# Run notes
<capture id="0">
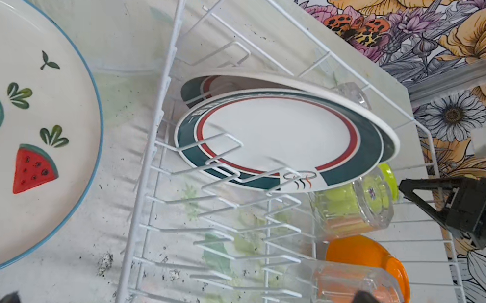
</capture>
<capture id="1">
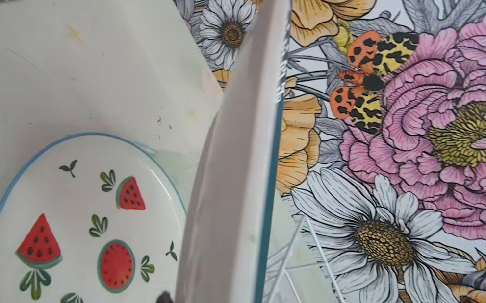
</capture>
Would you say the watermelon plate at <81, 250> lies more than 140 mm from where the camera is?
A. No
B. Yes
B. Yes
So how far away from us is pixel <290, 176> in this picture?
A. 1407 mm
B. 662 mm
B. 662 mm
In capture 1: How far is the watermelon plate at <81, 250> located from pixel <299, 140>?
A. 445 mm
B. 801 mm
A. 445 mm
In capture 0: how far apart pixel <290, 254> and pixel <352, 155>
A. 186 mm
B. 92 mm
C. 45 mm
A. 186 mm
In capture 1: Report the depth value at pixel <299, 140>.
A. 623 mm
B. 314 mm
A. 623 mm
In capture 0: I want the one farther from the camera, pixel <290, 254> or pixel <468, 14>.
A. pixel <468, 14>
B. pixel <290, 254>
A. pixel <468, 14>
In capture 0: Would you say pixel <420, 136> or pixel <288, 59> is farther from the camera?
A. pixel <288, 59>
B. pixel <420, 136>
B. pixel <420, 136>
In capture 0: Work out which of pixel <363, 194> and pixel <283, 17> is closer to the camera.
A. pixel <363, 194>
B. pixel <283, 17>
A. pixel <363, 194>
